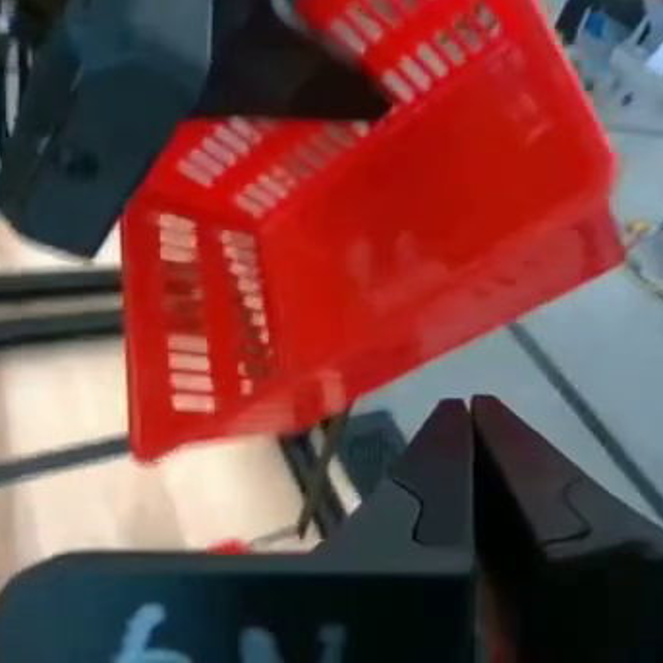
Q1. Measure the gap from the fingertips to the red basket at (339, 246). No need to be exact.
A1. 0.14 m in a straight line.

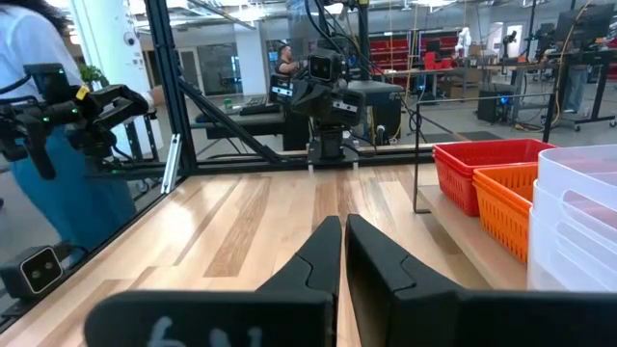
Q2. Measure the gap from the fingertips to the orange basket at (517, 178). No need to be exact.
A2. 0.35 m in a straight line.

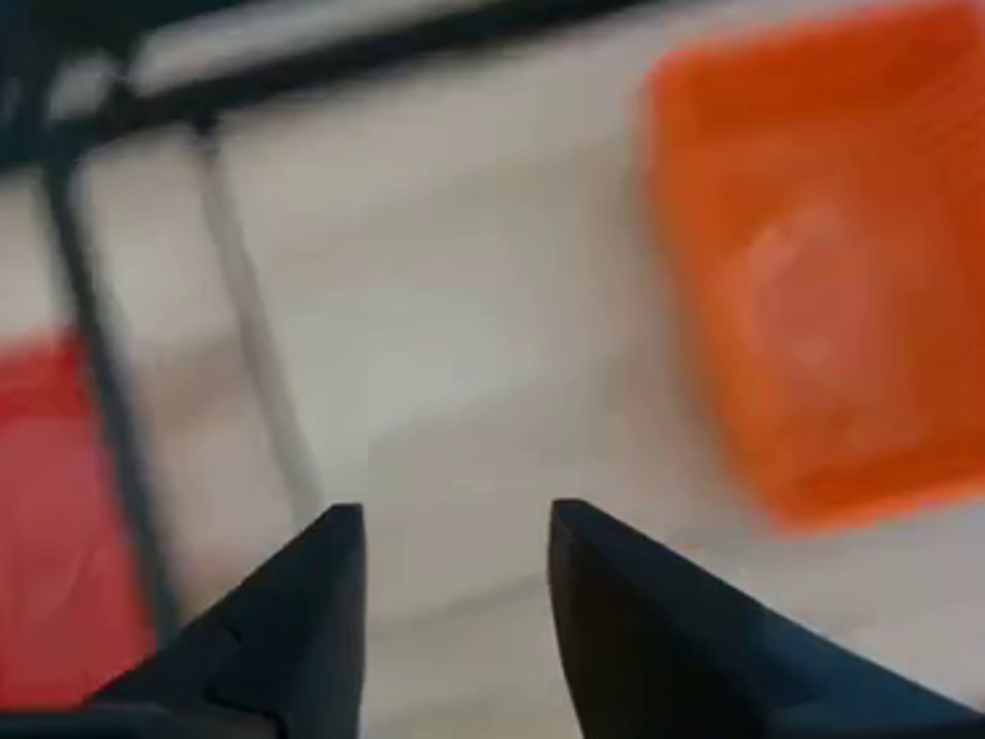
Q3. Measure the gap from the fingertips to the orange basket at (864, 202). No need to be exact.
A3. 0.28 m in a straight line.

